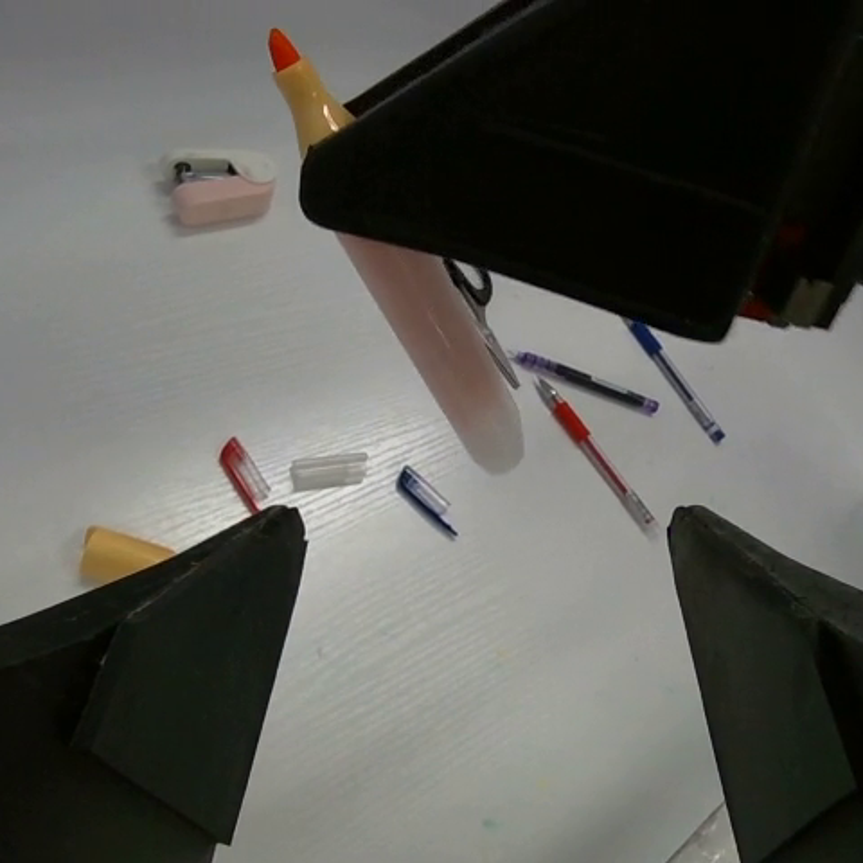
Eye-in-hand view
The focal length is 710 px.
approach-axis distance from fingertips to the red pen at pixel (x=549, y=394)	25 centimeters
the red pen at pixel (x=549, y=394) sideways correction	3 centimeters to the right
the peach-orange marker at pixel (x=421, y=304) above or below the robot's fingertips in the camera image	above
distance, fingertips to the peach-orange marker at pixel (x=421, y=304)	5 centimeters
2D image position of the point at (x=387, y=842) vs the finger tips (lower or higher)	lower
